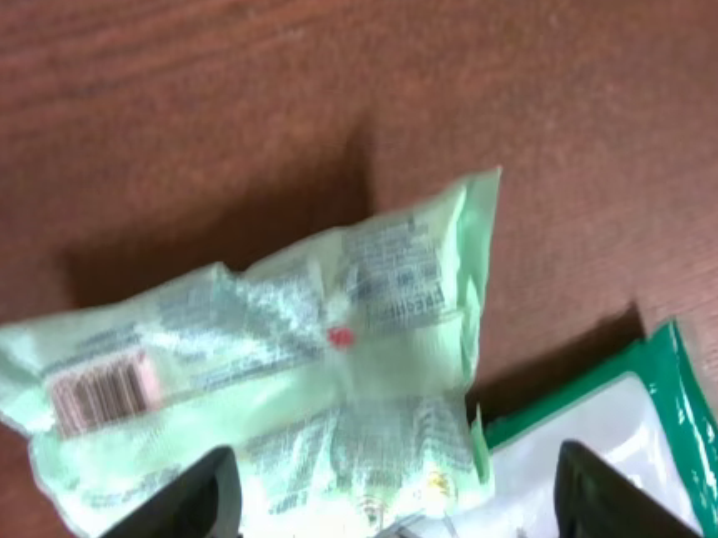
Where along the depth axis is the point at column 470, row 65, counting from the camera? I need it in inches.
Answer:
About 5.6 inches.
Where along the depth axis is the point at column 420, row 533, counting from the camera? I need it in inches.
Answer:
About 5.3 inches.
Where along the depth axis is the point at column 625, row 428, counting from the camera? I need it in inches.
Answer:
About 5.4 inches.
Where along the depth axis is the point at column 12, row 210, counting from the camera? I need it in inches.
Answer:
About 5.7 inches.
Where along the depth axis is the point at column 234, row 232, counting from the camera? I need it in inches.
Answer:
About 5.7 inches.
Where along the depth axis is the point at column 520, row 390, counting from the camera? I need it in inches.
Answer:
About 5.9 inches.
